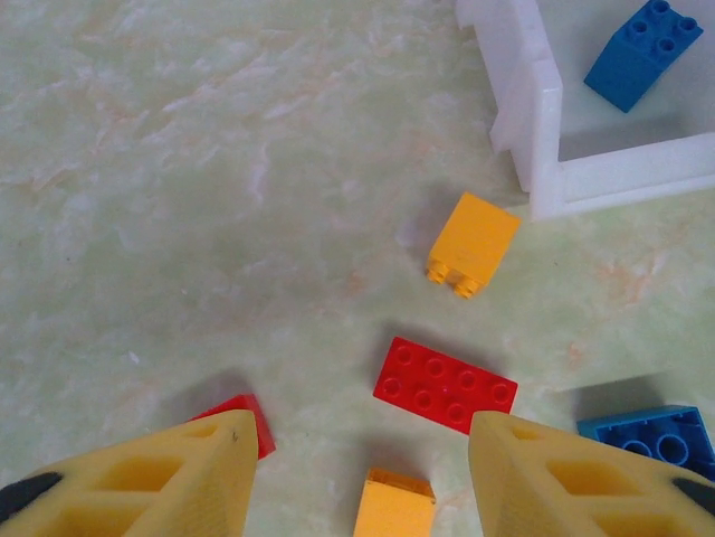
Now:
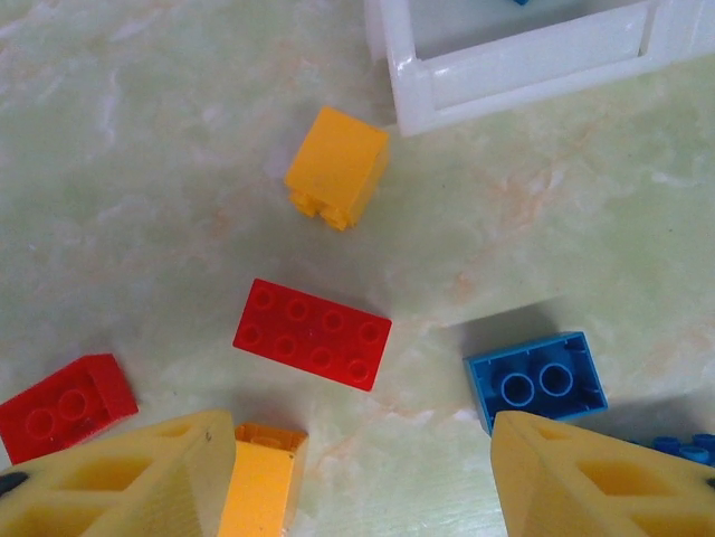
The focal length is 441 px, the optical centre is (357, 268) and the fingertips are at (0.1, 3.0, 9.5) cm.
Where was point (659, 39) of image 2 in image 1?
out of view
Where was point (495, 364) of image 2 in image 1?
[614, 430]
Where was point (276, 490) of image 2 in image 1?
[409, 529]
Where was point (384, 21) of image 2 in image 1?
[535, 130]
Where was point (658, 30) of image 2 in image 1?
out of view
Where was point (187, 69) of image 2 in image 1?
[328, 147]
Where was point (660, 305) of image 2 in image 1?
out of view
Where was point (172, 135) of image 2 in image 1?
[313, 203]
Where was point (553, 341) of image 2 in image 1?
[669, 414]
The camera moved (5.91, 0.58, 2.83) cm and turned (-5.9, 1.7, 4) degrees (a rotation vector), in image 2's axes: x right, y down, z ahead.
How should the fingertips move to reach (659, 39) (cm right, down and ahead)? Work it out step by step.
Same point in image 1: out of view, so can't triangulate
Depth ≈ 17.6 cm
Right of the camera ≈ 12.2 cm
Down from the camera ≈ -9.2 cm
Offset = (right, down, depth) - fingertips = (12.2, -9.2, 17.6) - (0.1, 3.0, 9.5) = (12.1, -12.2, 8.1) cm
Would closing now pinch that exact spot? no
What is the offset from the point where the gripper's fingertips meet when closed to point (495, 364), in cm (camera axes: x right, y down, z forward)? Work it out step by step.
Same point in image 1: (614, 430)
Lens distortion: small
With the camera's turn undone = (614, 430) rotated by (5.9, -1.7, -4) degrees = (598, 361)
Shift in x = 598 - 495 = 103 px
Pixels from centre = 598 - 357 = 241 px
Depth = (focal length * move right - pixels from centre * move ahead) / shift = (441 * 5.91 - 241 * 2.83) / 103 = (2606.31 - 682.03) / 103 = 1924.28 / 103 = 18.7 cm
Right of the camera = (x - centre x) * depth / focal length = (495 - 357) * 18.7 / 441 = 5.9 cm
Down from the camera = (y - centre y) * depth / focal length = (364 - 268) * 18.7 / 441 = 4.1 cm
Offset = (right, down, depth) - fingertips = (5.9, 4.1, 18.7) - (0.1, 3.0, 9.5) = (5.8, 1.1, 9.2) cm
Would closing now pinch that exact spot? no
